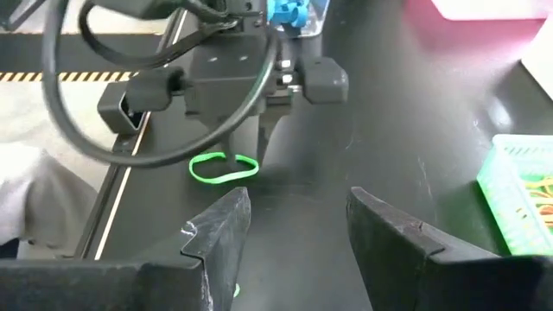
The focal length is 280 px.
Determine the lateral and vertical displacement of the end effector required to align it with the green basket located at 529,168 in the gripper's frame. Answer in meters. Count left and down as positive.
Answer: -0.249, 0.057
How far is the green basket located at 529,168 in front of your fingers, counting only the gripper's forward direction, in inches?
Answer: 6.5
